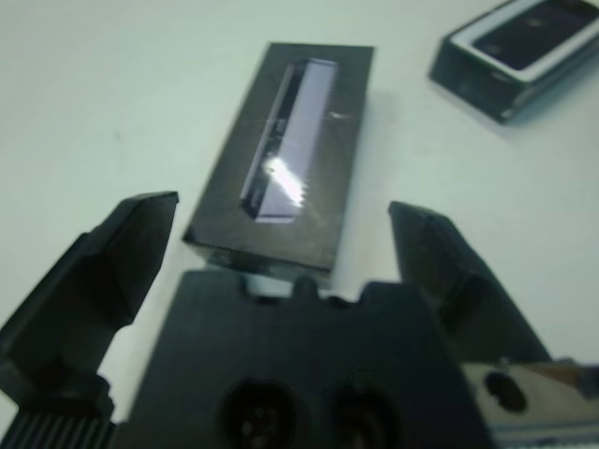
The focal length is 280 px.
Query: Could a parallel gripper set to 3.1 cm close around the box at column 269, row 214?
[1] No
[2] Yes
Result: 1
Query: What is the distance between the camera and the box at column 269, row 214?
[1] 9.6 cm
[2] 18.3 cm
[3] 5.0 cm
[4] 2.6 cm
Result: 1
